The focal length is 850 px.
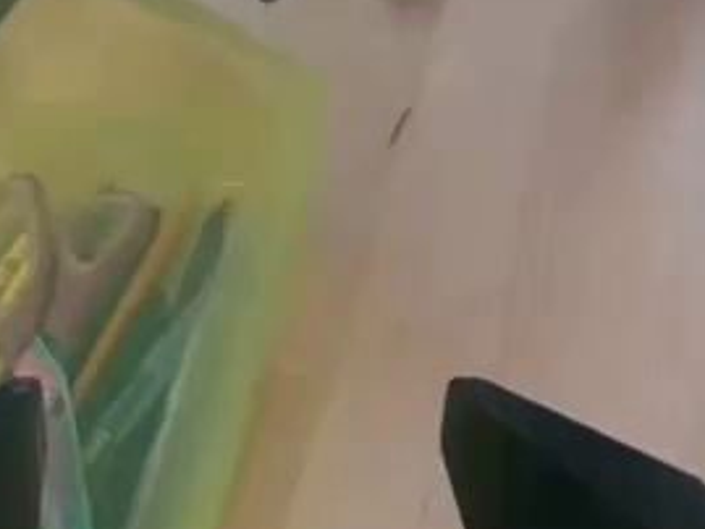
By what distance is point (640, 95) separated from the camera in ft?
1.178

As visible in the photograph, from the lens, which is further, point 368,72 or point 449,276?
point 368,72

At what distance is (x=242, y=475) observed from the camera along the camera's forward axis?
9.92 inches

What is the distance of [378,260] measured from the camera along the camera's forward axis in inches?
12.10

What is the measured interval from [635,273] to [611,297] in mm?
13

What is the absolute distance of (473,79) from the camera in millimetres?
373

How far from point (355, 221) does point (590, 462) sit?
239 millimetres

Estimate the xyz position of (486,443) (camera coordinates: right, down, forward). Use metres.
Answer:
(0.015, 0.021, 0.101)

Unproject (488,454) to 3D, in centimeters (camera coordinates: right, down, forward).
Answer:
(1.5, 2.2, 10.1)

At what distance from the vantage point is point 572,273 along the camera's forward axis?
0.984 feet

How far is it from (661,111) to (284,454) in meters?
0.202

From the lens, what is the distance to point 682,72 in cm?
36.7

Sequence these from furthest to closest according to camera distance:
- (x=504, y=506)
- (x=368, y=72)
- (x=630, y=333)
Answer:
(x=368, y=72) → (x=630, y=333) → (x=504, y=506)

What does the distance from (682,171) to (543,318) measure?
8.5cm

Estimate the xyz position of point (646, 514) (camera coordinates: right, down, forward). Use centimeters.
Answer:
(2.4, 2.1, 7.6)

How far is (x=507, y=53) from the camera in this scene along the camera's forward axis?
0.384 m

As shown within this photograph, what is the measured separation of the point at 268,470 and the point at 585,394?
0.316ft

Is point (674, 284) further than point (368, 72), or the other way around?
point (368, 72)

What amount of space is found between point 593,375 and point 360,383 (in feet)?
0.226

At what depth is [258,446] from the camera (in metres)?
0.259

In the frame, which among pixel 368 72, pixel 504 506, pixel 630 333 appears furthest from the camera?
pixel 368 72

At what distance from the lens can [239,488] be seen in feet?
0.818
